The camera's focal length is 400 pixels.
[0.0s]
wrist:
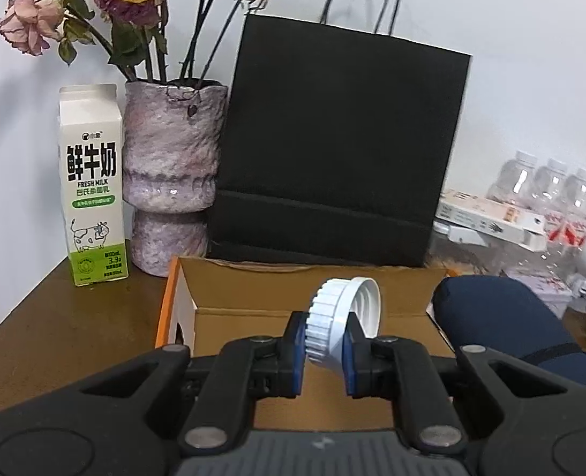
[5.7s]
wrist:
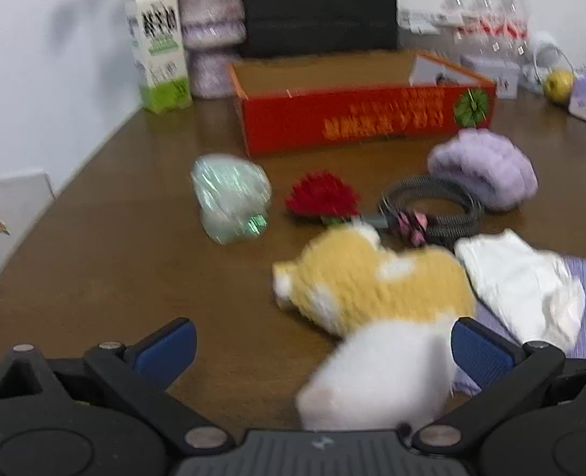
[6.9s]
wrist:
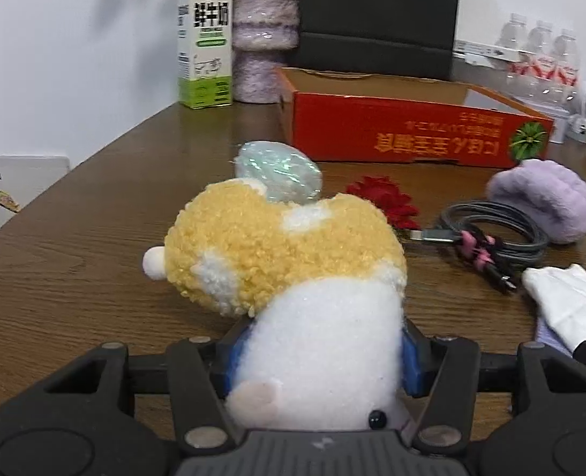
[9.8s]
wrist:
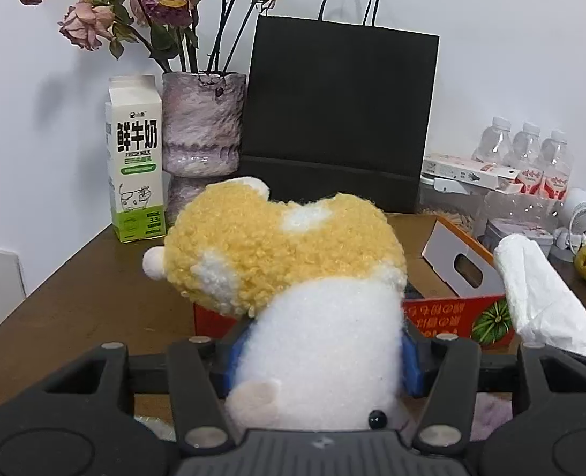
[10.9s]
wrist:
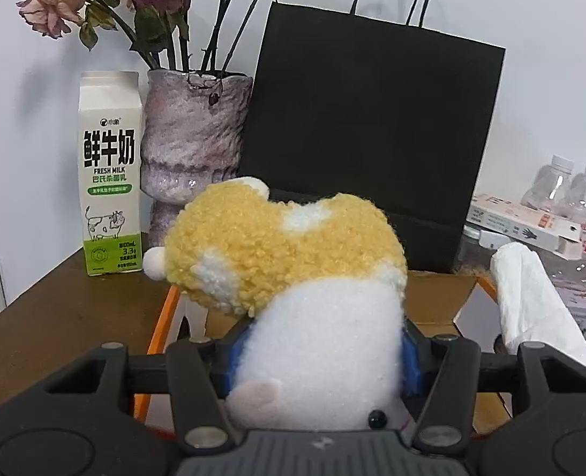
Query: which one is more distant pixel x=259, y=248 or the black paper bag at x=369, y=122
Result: The black paper bag at x=369, y=122.
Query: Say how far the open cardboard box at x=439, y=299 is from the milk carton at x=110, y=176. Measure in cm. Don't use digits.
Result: Thirty-nine centimetres.
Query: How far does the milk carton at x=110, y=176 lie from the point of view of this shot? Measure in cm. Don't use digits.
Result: Forty centimetres.
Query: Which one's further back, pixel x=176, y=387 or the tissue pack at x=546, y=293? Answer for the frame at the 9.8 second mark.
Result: The tissue pack at x=546, y=293.
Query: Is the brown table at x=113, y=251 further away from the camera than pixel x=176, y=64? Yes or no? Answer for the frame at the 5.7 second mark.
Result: No.
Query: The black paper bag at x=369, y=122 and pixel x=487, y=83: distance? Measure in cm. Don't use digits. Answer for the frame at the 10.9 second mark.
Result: Thirteen centimetres.
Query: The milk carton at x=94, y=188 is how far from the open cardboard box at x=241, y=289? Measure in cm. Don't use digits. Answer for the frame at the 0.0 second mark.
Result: Twenty centimetres.
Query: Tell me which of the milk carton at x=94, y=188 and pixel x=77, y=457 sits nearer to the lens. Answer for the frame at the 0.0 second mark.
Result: Pixel x=77, y=457.
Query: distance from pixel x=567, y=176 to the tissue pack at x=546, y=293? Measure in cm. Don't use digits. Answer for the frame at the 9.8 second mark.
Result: Fifty-six centimetres.
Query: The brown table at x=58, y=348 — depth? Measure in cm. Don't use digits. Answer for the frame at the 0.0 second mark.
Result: Thirty-four centimetres.
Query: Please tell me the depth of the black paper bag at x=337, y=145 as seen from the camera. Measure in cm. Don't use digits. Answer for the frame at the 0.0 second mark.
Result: Forty-two centimetres.
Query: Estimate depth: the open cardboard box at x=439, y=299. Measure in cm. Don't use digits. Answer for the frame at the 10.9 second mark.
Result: Forty-three centimetres.
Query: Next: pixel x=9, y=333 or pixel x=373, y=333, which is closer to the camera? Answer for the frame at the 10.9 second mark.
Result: Pixel x=373, y=333.
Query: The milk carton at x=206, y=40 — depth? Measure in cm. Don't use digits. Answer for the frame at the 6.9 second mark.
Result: Fifty-six centimetres.
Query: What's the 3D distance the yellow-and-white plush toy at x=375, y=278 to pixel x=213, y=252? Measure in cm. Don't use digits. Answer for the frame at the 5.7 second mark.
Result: Fifteen centimetres.
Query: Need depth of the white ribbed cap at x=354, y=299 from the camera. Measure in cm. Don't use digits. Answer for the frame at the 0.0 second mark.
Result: Fourteen centimetres.
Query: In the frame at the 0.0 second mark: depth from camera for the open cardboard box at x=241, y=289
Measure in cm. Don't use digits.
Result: Forty-three centimetres.
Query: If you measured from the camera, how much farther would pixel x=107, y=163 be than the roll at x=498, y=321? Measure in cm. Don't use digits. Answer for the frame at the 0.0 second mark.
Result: Twenty-four centimetres.
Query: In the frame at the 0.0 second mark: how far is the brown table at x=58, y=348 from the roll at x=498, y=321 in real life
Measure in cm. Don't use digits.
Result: Thirty-eight centimetres.
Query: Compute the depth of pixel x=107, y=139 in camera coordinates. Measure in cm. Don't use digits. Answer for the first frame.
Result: Thirty-nine centimetres.
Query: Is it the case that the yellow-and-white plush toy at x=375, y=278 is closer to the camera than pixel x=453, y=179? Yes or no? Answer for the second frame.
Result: Yes.
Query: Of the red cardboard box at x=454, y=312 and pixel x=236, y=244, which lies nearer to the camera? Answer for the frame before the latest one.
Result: Pixel x=236, y=244.
